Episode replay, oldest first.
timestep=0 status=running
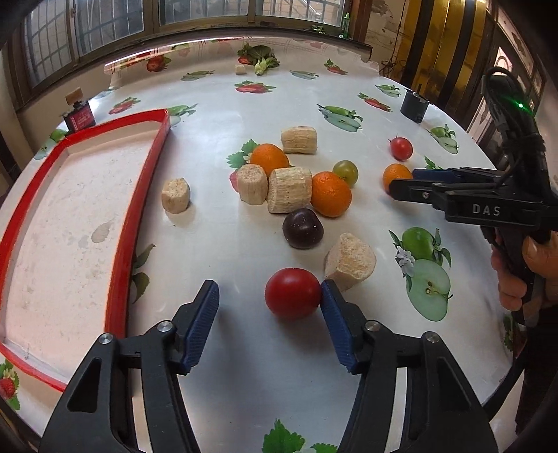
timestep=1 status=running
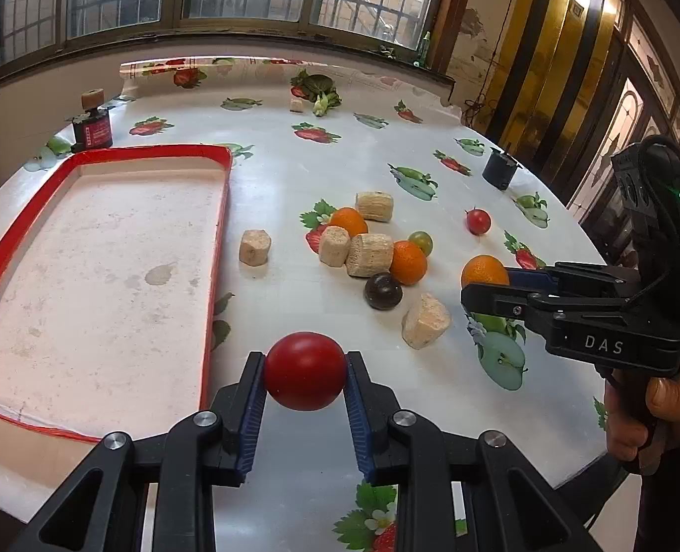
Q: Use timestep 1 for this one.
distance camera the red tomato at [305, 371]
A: 10.1 cm.
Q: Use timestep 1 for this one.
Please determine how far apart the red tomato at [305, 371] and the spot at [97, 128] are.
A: 42.5 cm.
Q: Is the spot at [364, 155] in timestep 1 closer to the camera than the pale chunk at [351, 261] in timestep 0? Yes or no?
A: No.
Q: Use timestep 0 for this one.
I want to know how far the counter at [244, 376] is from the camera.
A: 10.1 cm.
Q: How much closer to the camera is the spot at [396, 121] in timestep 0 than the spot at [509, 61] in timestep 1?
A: 77.3 cm.
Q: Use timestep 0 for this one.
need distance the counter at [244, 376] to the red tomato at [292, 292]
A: 5.9 cm.
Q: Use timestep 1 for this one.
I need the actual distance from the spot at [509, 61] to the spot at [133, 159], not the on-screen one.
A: 170.1 cm.
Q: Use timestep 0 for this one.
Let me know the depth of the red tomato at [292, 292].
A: 10.4 cm.
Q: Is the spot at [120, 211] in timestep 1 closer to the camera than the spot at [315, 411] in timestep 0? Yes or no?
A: No.
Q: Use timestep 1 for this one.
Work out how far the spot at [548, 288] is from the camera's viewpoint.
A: 17.8 cm.
